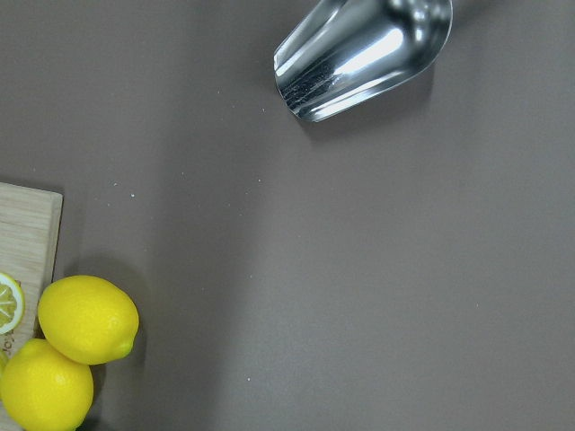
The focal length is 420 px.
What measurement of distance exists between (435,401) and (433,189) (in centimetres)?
18.4

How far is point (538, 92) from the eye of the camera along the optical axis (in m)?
0.344

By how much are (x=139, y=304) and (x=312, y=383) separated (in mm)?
172

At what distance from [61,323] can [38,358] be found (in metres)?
0.032

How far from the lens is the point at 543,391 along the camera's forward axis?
1.154 ft

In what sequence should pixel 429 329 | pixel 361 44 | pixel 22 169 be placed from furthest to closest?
pixel 22 169
pixel 429 329
pixel 361 44

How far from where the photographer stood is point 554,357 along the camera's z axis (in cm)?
35.0

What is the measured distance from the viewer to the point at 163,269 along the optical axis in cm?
37.8

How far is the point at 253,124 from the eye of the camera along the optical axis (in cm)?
36.7

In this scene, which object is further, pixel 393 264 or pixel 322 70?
pixel 393 264

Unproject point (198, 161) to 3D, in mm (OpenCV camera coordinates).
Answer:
(-81, -48, 372)

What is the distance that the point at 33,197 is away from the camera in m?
0.370

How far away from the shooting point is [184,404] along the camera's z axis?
1.242 ft

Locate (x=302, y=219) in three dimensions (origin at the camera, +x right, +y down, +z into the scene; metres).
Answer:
(0.012, 0.005, 0.366)

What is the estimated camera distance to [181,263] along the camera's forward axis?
1.235 ft

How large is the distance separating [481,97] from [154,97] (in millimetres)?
283

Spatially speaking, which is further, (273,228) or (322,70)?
(273,228)

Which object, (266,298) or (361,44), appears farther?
(266,298)

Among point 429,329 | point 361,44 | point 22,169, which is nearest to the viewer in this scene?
point 361,44

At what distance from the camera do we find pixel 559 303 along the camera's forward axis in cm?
34.9

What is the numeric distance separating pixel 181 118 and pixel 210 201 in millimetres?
80

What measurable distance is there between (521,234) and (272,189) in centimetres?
21.5

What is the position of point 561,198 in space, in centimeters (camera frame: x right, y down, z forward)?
(22.8, -1.3, 34.6)
